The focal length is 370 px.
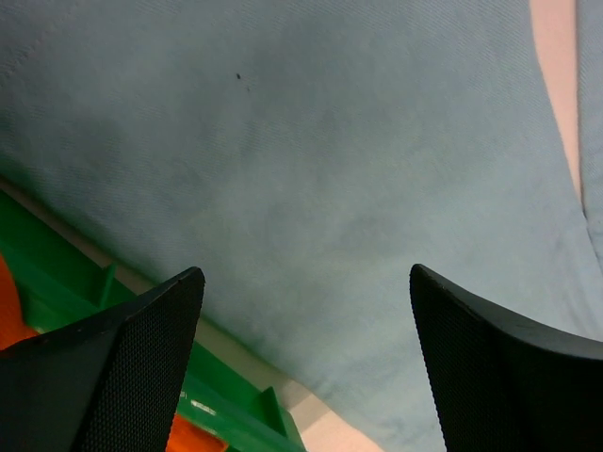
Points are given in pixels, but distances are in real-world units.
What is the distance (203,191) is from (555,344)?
0.14 meters

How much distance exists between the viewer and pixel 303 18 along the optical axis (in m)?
0.15

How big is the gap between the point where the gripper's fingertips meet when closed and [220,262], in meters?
0.06

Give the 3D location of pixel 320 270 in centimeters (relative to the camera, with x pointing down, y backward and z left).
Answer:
(2.5, -21.3, -0.8)

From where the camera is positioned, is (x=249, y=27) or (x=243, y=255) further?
(x=243, y=255)

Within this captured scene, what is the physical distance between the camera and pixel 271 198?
0.605ft

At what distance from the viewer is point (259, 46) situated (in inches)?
6.03

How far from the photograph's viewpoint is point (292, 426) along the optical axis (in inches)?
8.72

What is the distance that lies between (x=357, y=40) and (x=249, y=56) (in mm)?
50

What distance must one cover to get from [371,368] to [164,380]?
19.0 centimetres

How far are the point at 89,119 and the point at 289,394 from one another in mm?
204

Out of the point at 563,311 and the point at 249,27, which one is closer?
the point at 249,27

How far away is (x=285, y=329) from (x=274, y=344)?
0.01 meters

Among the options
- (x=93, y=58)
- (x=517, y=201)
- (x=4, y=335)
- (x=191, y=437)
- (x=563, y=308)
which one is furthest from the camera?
(x=563, y=308)

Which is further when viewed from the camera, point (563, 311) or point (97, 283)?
point (563, 311)

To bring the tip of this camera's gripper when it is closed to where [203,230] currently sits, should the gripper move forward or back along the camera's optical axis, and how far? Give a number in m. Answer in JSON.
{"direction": "forward", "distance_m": 0.031}

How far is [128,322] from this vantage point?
0.293ft

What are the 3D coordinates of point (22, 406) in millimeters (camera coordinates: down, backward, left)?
(28, -57, 45)

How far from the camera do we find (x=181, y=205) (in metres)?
0.17

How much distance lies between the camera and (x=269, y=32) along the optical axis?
0.499 ft

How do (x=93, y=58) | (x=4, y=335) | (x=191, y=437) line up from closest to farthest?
(x=4, y=335) < (x=93, y=58) < (x=191, y=437)

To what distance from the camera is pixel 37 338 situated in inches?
3.13

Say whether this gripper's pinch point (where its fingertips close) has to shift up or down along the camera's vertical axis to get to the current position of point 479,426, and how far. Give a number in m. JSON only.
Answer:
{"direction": "down", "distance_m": 0.030}

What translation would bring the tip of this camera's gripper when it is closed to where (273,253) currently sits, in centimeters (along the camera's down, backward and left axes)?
(-0.4, -4.9, 1.6)

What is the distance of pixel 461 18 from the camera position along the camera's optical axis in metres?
0.17

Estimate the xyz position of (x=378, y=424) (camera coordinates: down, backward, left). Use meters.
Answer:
(0.162, -0.301, -0.059)

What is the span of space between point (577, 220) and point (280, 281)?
225 mm
